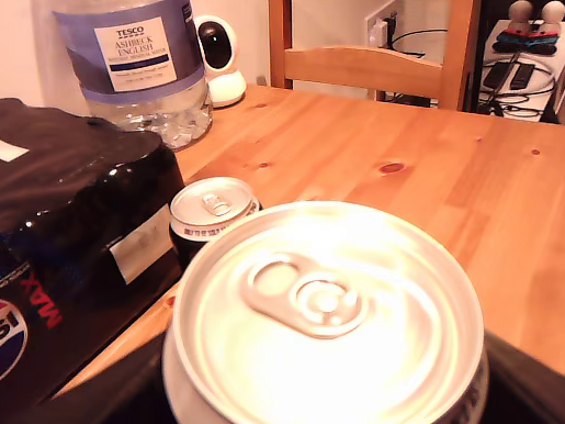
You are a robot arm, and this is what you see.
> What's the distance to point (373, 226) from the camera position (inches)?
Close to 4.0 in.
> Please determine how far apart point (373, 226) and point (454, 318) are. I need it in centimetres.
Looks like 2.5 cm.
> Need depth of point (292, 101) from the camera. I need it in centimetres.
I'd say 72.1 cm.
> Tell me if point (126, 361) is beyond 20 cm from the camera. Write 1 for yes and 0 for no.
0
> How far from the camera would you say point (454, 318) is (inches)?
3.3 in from the camera.
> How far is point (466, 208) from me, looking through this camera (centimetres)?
Around 47.0 cm.
